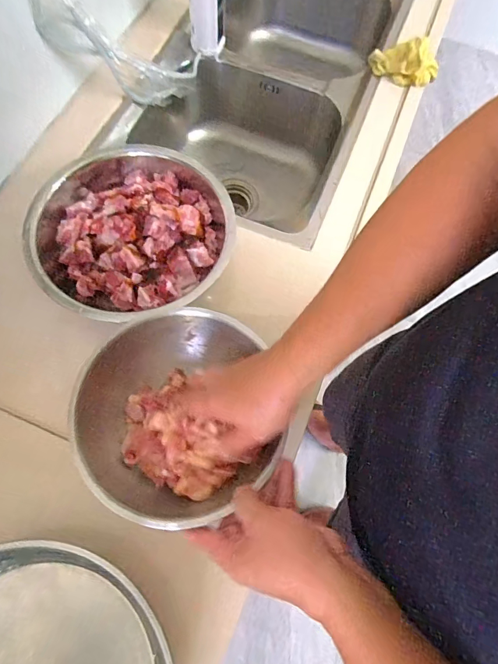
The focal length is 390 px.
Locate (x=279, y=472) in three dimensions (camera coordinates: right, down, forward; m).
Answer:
(0.031, 0.142, 0.395)

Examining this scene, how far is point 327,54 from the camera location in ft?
3.151

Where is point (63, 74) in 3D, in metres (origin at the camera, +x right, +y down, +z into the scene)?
(-0.294, -0.407, 0.616)

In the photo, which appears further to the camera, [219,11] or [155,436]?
[219,11]

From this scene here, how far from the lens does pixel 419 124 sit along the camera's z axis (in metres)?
1.754

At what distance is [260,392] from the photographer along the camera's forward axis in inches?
13.80

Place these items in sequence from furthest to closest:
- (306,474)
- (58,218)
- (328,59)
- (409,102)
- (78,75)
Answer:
(306,474) > (328,59) > (409,102) > (78,75) > (58,218)

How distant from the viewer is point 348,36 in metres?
0.922

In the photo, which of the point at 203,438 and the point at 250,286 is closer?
the point at 203,438

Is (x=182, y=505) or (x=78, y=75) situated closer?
(x=182, y=505)

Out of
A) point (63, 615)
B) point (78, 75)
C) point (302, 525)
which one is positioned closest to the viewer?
point (302, 525)

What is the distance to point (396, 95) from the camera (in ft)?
2.319

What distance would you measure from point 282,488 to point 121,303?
299 mm

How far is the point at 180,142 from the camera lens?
2.786 feet

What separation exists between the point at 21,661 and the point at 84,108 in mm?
764

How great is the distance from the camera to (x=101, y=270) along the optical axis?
520mm

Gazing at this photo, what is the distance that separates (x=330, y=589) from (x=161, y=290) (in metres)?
0.366

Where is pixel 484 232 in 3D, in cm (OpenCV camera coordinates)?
(17.8, -7.5, 29.4)

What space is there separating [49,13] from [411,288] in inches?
23.29

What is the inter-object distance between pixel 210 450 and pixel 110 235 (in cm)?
30.9

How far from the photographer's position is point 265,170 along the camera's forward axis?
0.880 meters

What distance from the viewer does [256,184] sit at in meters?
0.865

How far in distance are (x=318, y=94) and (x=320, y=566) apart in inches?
30.37
